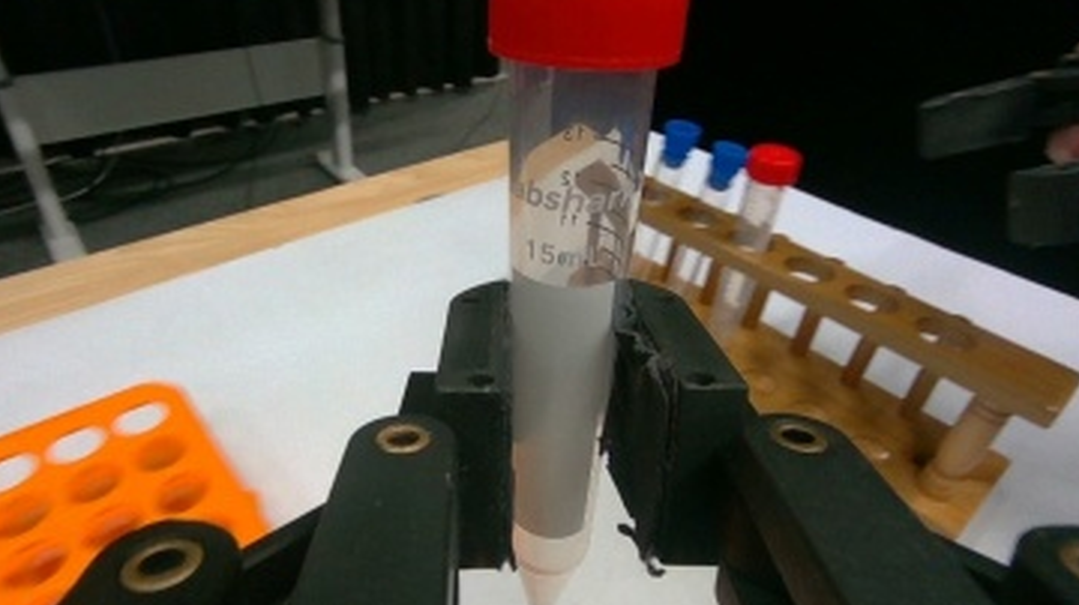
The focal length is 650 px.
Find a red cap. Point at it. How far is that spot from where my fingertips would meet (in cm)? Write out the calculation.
Where the fingertips would meet: at (556, 358), depth ≈ 11.4 cm
Red cap: at (585, 10), depth ≈ 6.2 cm
Ahead = object depth - fingertip depth = 6.2 - 11.4 = -5.2 cm
Right of the fingertips ≈ -0.1 cm
Down from the fingertips ≈ -3.7 cm
Straight-line distance = sqrt(ahead^2 + right^2 + down^2) = sqrt((-5.2)^2 + (-0.1)^2 + (-3.7)^2) = 6.4 cm
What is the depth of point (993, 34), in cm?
78.4
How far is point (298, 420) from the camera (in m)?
0.316
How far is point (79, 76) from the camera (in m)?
1.449
